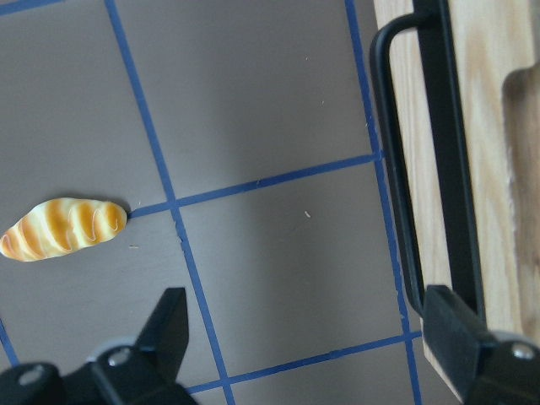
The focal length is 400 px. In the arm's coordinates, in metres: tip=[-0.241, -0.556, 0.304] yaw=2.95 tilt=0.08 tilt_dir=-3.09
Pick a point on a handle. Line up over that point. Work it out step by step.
Handle: at (430, 18)
Where the gripper would land: (271, 186)
Error right in the image ≈ 0.080 m
Error up in the image ≈ 0.124 m
Image right, in the arm's axes = (cos(yaw), sin(yaw)) = (cos(2.95), sin(2.95)) = (-0.982, 0.190)
Image up, in the arm's axes = (-sin(yaw), cos(yaw)) = (-0.190, -0.982)
Move = error right × image right + error up × image up = 0.080 × (-0.982, 0.190) + 0.124 × (-0.190, -0.982) = (-0.102, -0.107) m
New position = tip + move = (-0.241, -0.556) + (-0.102, -0.107) = (-0.343, -0.663) m
Length of the move = √((-0.102)² + (-0.107)²) = 0.148 m
Lined up already (within 0.02 m)? 0.148 ≥ 0.02, so no
